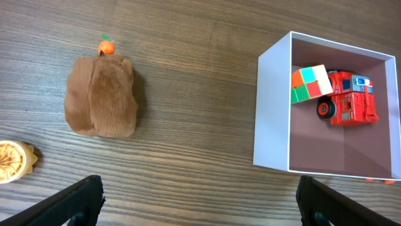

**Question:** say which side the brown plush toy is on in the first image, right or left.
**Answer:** left

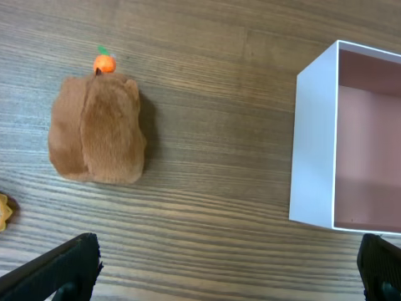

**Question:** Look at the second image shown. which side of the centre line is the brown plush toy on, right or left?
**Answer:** left

